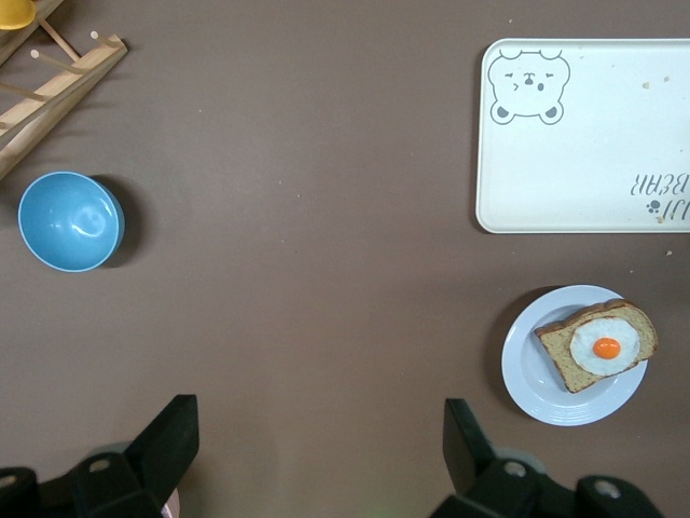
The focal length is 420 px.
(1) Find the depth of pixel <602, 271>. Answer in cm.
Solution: 63.0 centimetres
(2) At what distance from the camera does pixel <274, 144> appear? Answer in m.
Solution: 0.592 metres
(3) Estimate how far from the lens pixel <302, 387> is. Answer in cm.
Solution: 64.9 centimetres
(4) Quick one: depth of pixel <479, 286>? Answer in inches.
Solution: 24.8 inches
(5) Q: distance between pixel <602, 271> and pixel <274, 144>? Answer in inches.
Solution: 20.6 inches
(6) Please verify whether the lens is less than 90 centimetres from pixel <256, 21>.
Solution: yep
